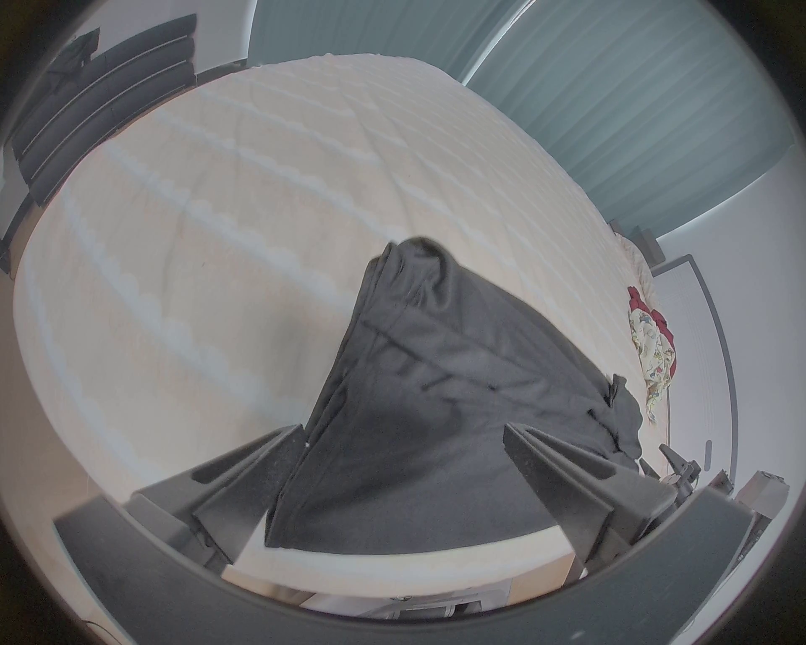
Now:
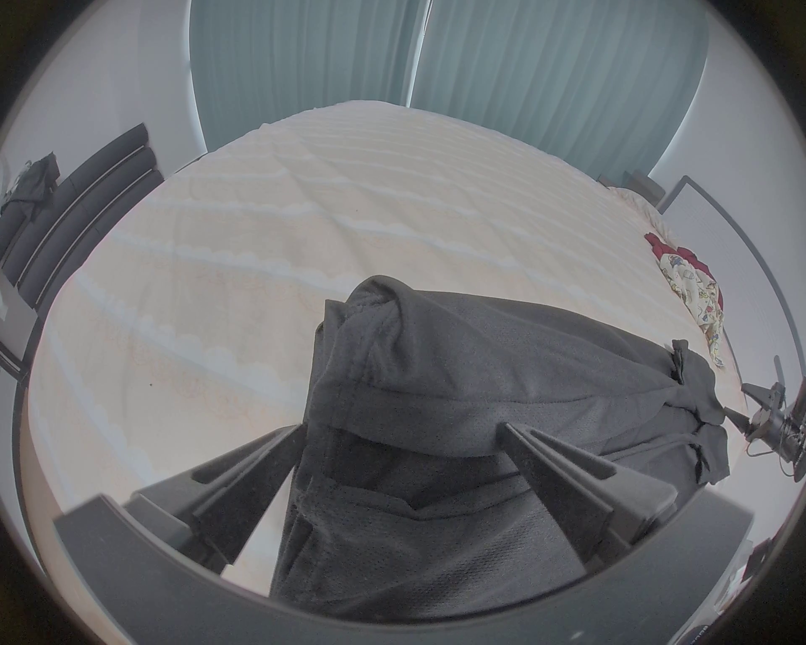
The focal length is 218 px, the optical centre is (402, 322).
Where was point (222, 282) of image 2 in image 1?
[289, 194]
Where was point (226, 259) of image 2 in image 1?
[293, 175]
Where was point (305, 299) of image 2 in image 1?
[363, 234]
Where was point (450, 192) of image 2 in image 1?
[483, 188]
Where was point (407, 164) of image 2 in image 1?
[455, 148]
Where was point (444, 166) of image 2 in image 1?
[484, 162]
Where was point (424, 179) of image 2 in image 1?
[466, 168]
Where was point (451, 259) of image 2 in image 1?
[471, 244]
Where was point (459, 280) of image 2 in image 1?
[473, 261]
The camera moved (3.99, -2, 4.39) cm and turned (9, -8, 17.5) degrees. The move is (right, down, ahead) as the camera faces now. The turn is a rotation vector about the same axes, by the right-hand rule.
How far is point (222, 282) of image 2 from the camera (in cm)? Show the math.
Same point in image 1: (289, 194)
Lens distortion: too large to triangulate
Depth ~ 13.1 cm
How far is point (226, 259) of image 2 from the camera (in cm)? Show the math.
Same point in image 1: (293, 175)
Lens distortion: too large to triangulate
Depth ~ 14.3 cm
